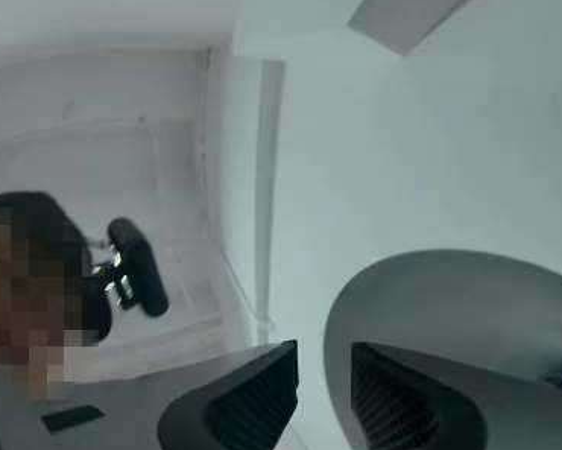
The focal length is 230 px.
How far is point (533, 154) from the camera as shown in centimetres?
16.1

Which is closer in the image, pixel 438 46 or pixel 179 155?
pixel 438 46

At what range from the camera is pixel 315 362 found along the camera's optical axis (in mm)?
767

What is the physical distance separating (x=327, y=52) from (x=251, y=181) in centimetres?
50.0

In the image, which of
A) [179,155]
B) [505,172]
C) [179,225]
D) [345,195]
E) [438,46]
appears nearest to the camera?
[505,172]

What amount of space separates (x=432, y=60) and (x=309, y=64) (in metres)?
0.349

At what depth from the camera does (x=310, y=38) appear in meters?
0.344

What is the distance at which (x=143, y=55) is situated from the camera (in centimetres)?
107.2

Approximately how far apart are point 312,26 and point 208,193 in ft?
4.733

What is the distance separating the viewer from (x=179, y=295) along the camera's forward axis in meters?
2.405

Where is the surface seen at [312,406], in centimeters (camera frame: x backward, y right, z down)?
(-88.7, 11.2, 84.2)

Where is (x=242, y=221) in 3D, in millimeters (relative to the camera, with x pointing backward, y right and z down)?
(-1022, -172, -17)

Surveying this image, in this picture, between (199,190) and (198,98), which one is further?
(199,190)

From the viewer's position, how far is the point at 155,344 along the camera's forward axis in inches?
103.59

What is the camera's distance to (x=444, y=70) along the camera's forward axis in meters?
0.241

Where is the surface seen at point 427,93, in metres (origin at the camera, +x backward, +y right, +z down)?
(-0.274, 0.213, -0.204)

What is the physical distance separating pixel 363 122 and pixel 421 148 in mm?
138

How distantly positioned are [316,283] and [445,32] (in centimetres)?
64.3

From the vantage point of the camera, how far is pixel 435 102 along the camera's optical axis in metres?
0.267

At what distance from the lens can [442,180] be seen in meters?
0.280

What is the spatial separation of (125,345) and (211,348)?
116.6 centimetres

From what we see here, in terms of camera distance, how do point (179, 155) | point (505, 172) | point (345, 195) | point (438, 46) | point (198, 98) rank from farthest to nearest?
point (179, 155)
point (198, 98)
point (345, 195)
point (438, 46)
point (505, 172)

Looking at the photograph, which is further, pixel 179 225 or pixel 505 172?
pixel 179 225
